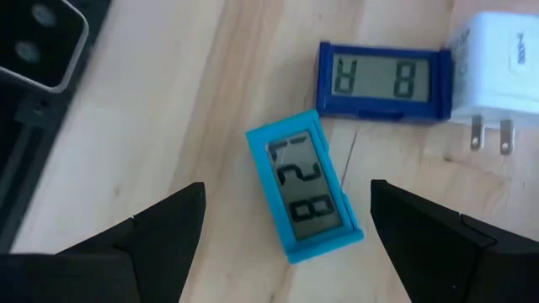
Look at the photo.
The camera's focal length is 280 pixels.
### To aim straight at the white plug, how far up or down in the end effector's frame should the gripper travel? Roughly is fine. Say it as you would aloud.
Up: fifty-six millimetres.

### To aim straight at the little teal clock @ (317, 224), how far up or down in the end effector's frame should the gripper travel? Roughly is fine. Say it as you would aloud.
Down: eighteen millimetres.

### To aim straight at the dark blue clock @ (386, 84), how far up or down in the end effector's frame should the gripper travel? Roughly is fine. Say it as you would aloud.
Up: thirty-eight millimetres.

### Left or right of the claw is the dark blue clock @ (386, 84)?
Right.

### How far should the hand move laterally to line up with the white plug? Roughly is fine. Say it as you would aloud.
Right: eighty-six millimetres.

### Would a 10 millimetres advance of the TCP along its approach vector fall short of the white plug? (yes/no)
Yes.

